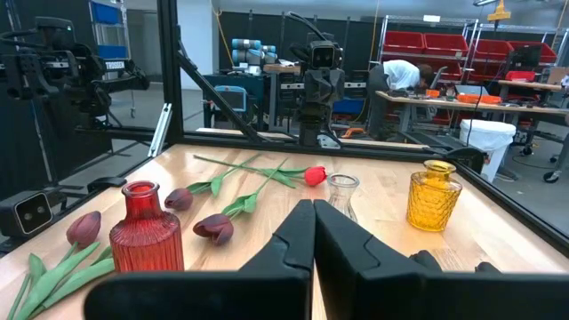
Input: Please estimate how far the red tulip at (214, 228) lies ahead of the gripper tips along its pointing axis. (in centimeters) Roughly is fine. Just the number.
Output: 22
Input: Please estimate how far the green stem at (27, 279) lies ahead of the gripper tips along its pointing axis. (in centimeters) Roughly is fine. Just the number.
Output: 14
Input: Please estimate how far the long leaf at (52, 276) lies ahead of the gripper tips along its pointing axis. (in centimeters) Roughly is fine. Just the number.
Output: 13
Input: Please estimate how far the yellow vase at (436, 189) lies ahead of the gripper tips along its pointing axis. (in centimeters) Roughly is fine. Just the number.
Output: 29
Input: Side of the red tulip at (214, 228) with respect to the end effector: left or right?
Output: left
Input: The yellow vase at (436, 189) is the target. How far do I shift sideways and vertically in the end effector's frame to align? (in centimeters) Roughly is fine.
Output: 21 right / 13 down
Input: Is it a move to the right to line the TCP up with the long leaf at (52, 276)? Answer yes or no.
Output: No.
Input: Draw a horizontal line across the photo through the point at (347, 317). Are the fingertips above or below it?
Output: Above.
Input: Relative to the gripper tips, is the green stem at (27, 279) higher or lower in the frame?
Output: Lower.
